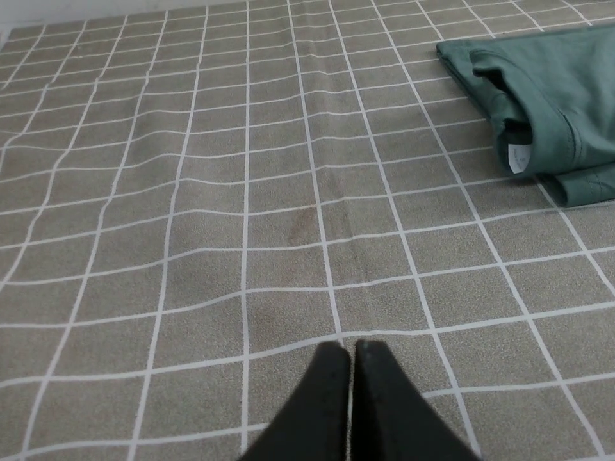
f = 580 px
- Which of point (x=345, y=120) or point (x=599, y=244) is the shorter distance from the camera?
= point (x=599, y=244)
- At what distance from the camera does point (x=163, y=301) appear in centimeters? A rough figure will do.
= 33
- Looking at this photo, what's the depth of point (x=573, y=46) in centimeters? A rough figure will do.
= 44
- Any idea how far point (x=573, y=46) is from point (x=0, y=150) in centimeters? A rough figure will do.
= 46
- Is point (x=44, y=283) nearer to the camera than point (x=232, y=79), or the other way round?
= point (x=44, y=283)
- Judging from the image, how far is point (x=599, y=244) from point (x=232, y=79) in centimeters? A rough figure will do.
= 36
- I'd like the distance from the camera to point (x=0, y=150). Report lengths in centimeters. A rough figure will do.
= 49
